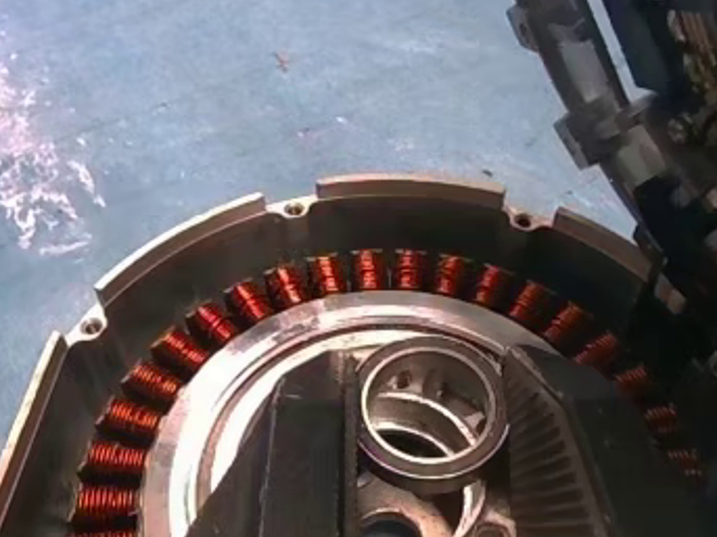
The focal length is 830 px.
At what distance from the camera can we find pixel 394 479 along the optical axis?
9.8 centimetres

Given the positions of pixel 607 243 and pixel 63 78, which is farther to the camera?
pixel 63 78

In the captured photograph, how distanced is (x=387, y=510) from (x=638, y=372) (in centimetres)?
3.7

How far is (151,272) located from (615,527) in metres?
0.07

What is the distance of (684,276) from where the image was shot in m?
0.10

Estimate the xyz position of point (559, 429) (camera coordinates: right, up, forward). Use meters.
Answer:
(0.019, -0.015, 0.078)

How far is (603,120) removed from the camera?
0.330 ft

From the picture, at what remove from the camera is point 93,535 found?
104 mm

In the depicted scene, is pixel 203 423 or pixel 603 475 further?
pixel 203 423

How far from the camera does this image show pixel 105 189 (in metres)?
0.20

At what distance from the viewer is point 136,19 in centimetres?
24.1

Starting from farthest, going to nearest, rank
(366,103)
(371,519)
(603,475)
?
1. (366,103)
2. (371,519)
3. (603,475)

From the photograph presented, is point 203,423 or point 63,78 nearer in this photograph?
point 203,423

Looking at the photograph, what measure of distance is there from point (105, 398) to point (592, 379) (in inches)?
2.65

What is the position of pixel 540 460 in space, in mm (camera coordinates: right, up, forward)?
(18, -19, 83)

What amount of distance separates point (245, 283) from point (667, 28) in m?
0.07

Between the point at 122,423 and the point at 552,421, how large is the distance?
61 mm

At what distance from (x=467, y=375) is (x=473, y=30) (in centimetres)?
14.6

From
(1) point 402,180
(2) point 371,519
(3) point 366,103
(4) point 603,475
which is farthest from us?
(3) point 366,103

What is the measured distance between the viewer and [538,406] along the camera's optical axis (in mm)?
85

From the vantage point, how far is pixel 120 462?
10.9 cm

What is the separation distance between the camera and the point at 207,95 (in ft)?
0.71

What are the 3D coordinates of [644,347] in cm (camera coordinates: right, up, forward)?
(3.8, -1.1, 10.9)
